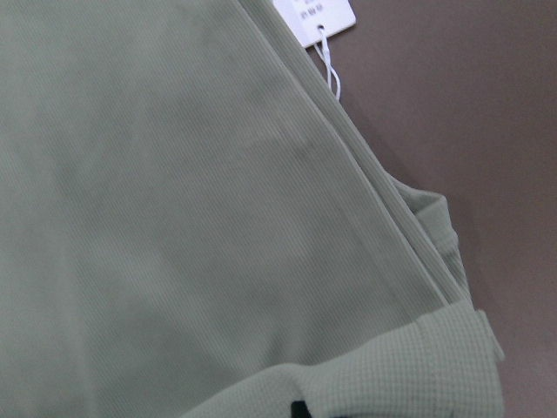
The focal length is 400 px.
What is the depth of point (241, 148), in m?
0.237
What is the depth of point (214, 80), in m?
0.237
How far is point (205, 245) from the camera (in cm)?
24.7
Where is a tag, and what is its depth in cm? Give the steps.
Pixel: (305, 15)
Endpoints: (287, 23), (354, 23)
Size in pixels = 354 − 287 = 67 px
Real size ≈ 3.8 cm
Depth = focal length × real size / size in pixels = 400 × 3.8 / 67 = 22.7 cm
